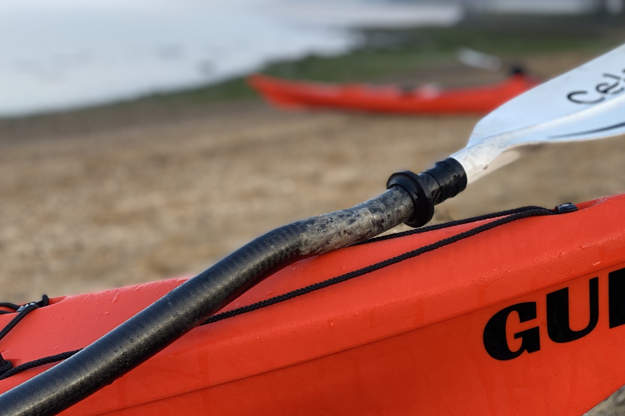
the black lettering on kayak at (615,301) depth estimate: 78.3 cm
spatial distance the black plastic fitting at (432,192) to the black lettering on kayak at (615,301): 18.5 cm
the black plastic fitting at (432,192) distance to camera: 81.3 cm
